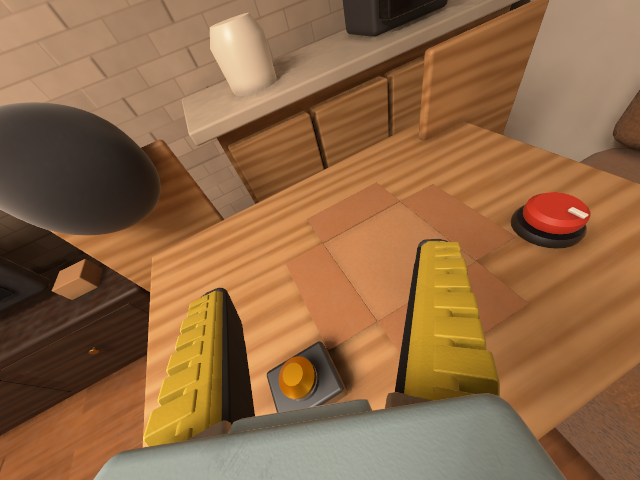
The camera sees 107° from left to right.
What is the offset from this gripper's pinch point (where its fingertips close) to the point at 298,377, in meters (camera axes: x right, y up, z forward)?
(-0.030, -0.155, 0.179)

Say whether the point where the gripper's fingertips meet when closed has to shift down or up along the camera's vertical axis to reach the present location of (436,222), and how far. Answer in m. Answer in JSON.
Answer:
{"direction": "up", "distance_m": 0.065}

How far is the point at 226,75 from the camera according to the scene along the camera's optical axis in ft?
2.85

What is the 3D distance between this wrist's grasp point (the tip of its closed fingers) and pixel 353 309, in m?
0.33

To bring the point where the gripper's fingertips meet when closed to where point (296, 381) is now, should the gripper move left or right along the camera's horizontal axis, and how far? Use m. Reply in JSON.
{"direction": "left", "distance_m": 0.033}

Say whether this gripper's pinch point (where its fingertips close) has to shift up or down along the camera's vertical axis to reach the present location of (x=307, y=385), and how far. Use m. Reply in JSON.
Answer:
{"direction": "down", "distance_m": 0.167}

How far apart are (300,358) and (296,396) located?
0.05 m

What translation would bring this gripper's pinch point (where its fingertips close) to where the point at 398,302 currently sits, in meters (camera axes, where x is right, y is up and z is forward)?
(0.141, -0.087, 0.298)

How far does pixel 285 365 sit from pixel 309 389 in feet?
0.15

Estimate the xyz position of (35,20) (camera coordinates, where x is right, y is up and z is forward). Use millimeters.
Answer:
(-1018, 785, 856)

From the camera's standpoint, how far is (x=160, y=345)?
1.641 ft

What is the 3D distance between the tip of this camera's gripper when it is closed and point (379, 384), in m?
0.31

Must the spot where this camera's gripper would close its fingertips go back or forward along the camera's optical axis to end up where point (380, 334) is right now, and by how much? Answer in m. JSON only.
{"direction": "forward", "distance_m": 0.273}

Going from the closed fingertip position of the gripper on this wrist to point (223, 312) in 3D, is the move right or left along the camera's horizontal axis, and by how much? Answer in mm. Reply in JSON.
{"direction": "left", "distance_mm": 48}

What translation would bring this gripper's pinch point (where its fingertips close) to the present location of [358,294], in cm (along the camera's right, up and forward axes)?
(7.2, -7.8, 32.3)

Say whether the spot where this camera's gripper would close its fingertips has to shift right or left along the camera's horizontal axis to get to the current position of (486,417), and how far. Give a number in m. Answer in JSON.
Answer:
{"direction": "right", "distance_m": 0.024}

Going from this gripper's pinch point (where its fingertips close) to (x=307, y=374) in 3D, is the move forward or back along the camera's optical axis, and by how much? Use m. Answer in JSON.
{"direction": "forward", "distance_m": 0.185}

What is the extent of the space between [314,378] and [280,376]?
1.89 inches

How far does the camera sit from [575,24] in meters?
0.96

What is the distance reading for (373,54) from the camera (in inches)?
34.60
